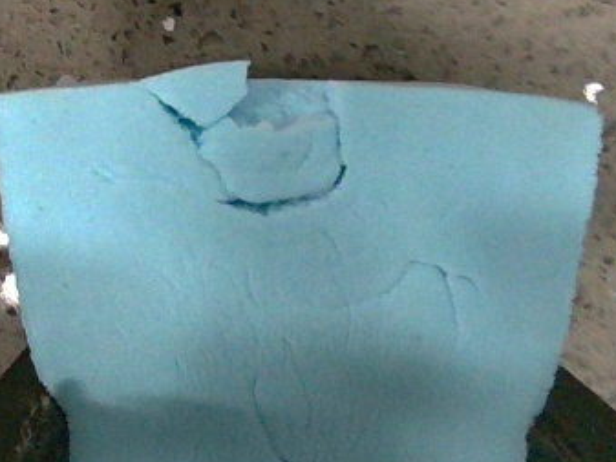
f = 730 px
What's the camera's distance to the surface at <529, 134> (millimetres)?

75 millimetres

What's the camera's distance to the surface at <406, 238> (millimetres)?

76 millimetres

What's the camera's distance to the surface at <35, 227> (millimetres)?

73 millimetres

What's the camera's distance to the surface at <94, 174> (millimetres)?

72 millimetres

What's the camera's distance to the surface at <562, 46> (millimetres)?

148 millimetres

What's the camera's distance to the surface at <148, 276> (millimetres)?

74 millimetres

